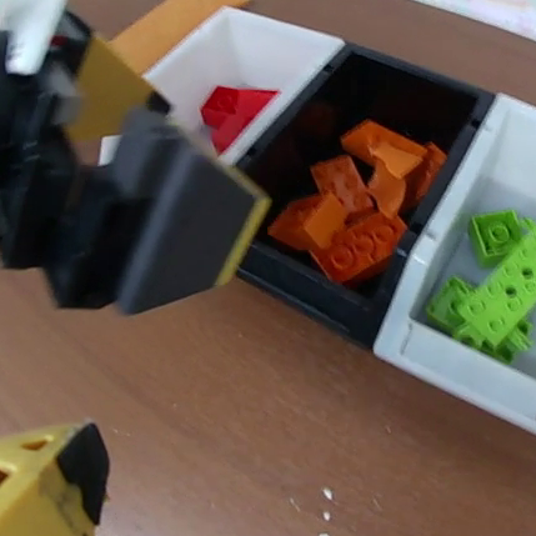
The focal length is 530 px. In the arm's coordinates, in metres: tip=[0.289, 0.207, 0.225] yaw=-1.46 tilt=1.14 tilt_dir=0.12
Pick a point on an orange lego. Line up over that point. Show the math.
Orange lego: at (306, 225)
Where the gripper would land: (354, 518)
Gap right in the picture ≈ -0.026 m
Gap up in the picture ≈ 0.170 m
Picture right, in the arm's axes = (cos(yaw), sin(yaw)) = (cos(-1.46), sin(-1.46)) = (0.111, -0.994)
Picture up, in the arm's axes = (-sin(yaw), cos(yaw)) = (0.994, 0.111)
Move = gap right × picture right + gap up × picture up = -0.026 × (0.111, -0.994) + 0.170 × (0.994, 0.111) = (0.166, 0.045) m
Goal = tip + move = (0.289, 0.207) + (0.166, 0.045) = (0.455, 0.252) m
Distance to move = √(0.166² + 0.045²) = 0.172 m
Lined up before moving (within 0.02 m)? 0.172 ≥ 0.02, so no
